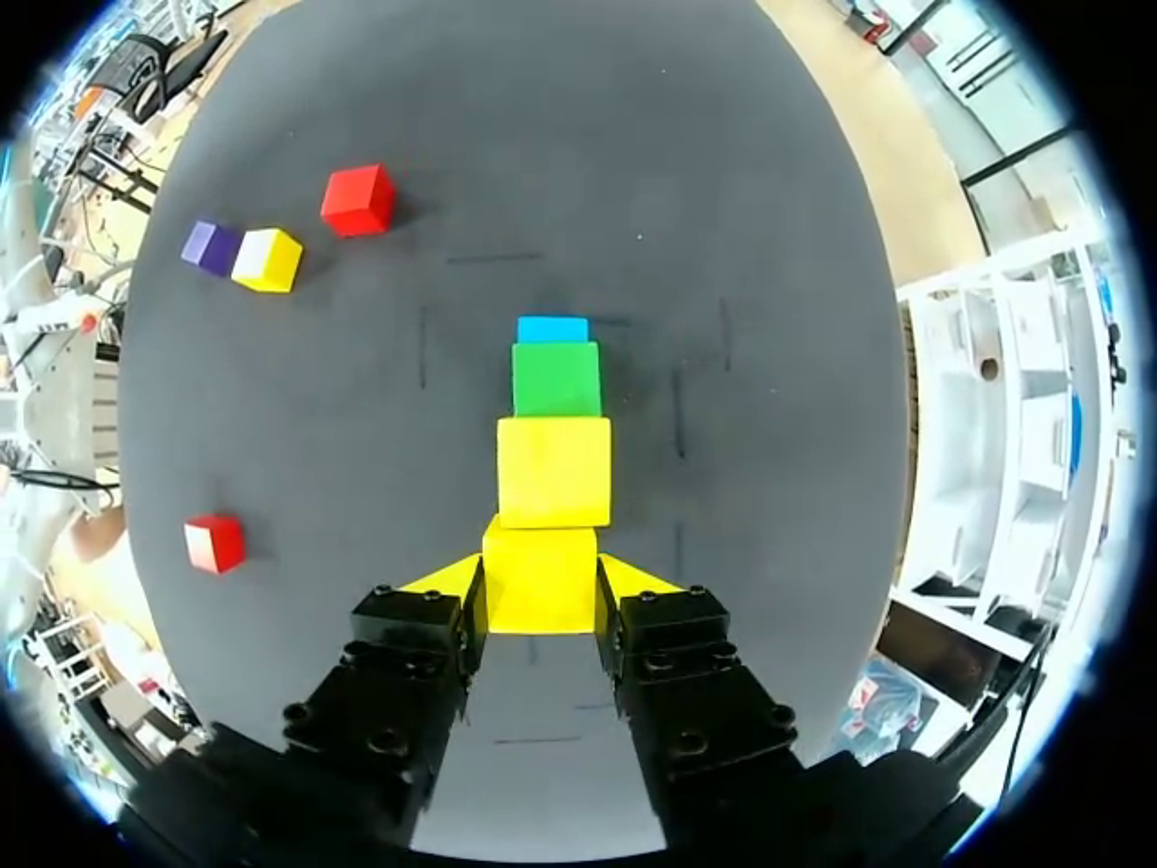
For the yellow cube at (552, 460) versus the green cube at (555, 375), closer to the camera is the yellow cube.
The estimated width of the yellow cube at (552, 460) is 30 millimetres.
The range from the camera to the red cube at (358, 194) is 153 millimetres.
